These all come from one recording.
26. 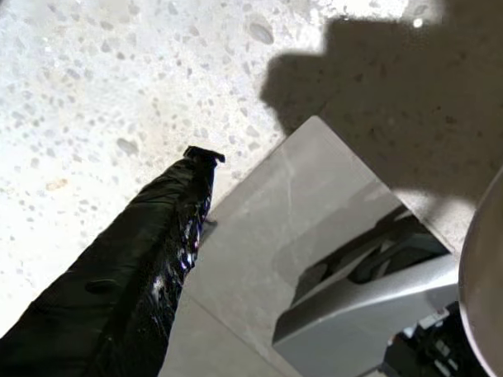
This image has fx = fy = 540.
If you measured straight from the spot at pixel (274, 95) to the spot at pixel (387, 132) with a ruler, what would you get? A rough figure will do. ~39 millimetres.
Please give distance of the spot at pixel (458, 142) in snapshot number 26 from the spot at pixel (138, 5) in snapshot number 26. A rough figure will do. ~112 millimetres.
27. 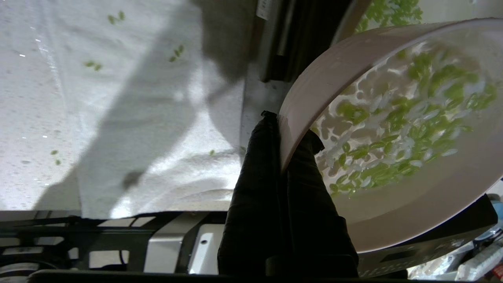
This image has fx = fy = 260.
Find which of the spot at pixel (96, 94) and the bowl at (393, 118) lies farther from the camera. The spot at pixel (96, 94).
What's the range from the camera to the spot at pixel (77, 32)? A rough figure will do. ~255 millimetres.
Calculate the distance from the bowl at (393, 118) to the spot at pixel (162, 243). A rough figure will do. ~390 millimetres.
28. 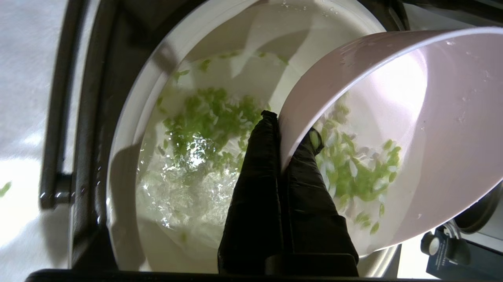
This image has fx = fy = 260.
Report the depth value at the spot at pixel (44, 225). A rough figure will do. ~246 millimetres.
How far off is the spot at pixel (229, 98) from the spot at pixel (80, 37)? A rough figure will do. ~152 millimetres.
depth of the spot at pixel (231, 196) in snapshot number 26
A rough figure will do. ~207 millimetres.
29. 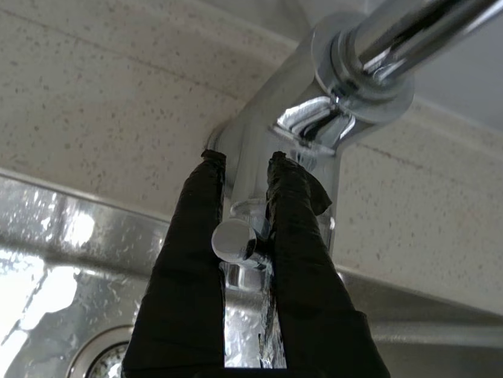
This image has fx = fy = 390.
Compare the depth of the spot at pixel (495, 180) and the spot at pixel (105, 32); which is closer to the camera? The spot at pixel (105, 32).
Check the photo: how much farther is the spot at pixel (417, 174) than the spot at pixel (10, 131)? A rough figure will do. ~72 millimetres.
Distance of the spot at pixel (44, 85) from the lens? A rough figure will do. ~188 millimetres.
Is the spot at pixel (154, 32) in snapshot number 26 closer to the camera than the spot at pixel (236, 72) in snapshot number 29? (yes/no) Yes.
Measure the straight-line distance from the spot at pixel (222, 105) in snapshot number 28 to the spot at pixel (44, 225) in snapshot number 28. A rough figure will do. ~206 millimetres.
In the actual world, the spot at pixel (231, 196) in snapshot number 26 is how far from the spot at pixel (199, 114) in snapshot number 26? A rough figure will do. ~32 millimetres.
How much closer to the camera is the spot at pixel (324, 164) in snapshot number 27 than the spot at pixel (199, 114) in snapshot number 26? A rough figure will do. 36 millimetres.
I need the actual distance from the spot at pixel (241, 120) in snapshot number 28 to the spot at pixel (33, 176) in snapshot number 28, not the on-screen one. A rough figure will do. ~199 millimetres.
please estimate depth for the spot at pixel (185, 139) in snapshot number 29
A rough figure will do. ~206 millimetres.
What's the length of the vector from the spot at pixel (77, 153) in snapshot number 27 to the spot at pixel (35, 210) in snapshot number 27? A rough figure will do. ~117 millimetres.
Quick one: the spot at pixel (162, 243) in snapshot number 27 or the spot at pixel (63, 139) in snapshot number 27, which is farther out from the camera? The spot at pixel (162, 243) in snapshot number 27.
